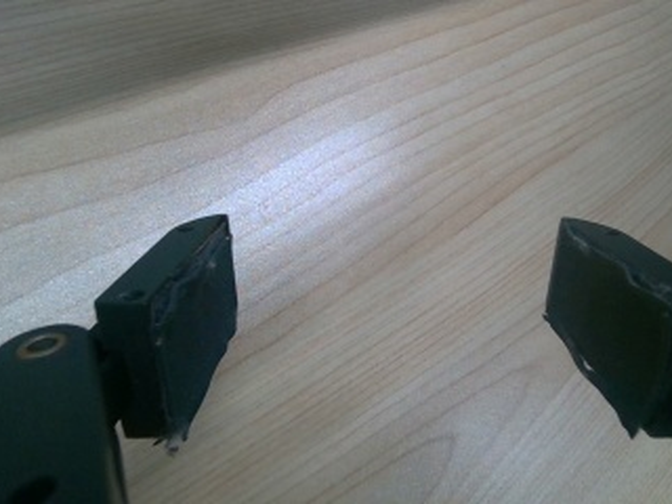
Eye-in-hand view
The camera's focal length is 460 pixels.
<question>Compute the depth of pixel column 181, row 32 in camera coordinates.
A: 109.4 centimeters B: 57.1 centimeters C: 29.9 centimeters D: 15.6 centimeters</question>
<answer>D</answer>
<question>Would pixel column 618, row 406 be more than 3.3 centimeters from the camera in this shot?
A: Yes B: No</question>
<answer>A</answer>
<question>Given pixel column 215, row 418 and pixel column 389, row 114, return the one closer to the camera.
A: pixel column 215, row 418 B: pixel column 389, row 114</question>
<answer>A</answer>
<question>Depth reading at pixel column 360, row 376?
A: 13.7 centimeters B: 19.7 centimeters</question>
<answer>A</answer>
<question>Is pixel column 523, row 305 farther from the camera than pixel column 59, row 238, or is it the other way around?
A: pixel column 59, row 238 B: pixel column 523, row 305</question>
<answer>B</answer>
